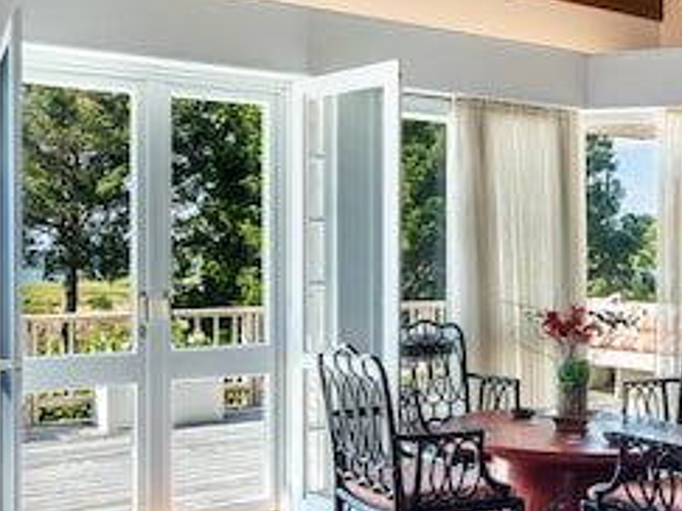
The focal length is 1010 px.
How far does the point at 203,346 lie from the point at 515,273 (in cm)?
194

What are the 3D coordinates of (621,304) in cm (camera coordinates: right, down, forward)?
(174, 31, 625)

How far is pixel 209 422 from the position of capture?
5.02 metres

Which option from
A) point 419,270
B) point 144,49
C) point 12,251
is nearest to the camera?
point 12,251

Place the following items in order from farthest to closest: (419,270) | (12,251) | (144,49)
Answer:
(419,270) → (144,49) → (12,251)

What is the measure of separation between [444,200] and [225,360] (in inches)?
62.5

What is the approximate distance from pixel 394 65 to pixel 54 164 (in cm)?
158

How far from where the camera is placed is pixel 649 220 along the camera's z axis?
6225 millimetres

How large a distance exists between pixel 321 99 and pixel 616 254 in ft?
7.54

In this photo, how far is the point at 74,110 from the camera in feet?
15.2

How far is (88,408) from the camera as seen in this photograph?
4.66 metres

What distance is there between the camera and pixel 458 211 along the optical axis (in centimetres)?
570

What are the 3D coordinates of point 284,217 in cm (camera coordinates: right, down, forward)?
(-29, -18, 514)

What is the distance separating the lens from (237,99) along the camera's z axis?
16.6 ft

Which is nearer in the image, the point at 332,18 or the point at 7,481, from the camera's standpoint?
the point at 7,481

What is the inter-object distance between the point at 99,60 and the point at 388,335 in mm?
1788

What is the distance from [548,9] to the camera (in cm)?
616

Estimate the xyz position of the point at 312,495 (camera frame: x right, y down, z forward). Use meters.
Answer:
(-0.14, 1.20, 4.95)

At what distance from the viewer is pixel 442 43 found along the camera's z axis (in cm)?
544

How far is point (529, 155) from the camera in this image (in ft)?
19.4

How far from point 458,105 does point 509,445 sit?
8.14 ft

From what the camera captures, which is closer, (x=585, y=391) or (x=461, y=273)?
(x=585, y=391)

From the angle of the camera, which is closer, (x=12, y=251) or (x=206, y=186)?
(x=12, y=251)
